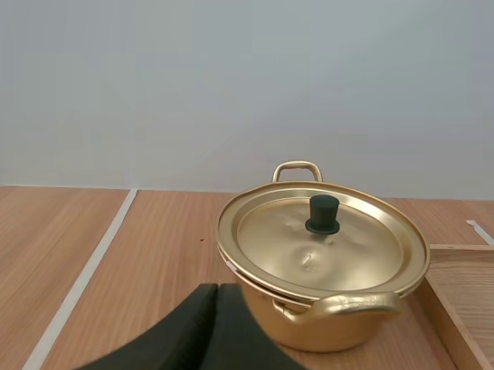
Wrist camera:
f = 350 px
Q: What distance is the wooden tray from the camera at?
A: 12.7 inches
Q: how wide would u say the black knob is
A: 0.8 inches
Q: what length is the black knob
A: 1.2 inches
Q: how far between the wooden tray near x=479, y=294 and the black knob near x=322, y=222
A: 6.9 inches
